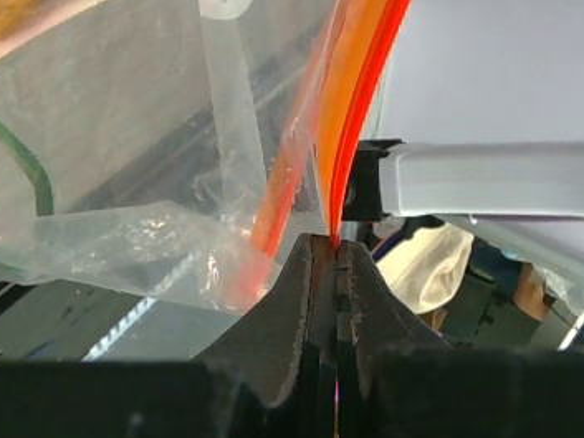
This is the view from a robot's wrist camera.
Who is nearer to the camera, point (449, 179) or point (450, 81)? Point (449, 179).
I'm trying to tell which is farther from the camera, point (60, 301) or point (424, 266). Point (424, 266).
Which is further off, point (536, 265) or point (502, 190)? Point (536, 265).
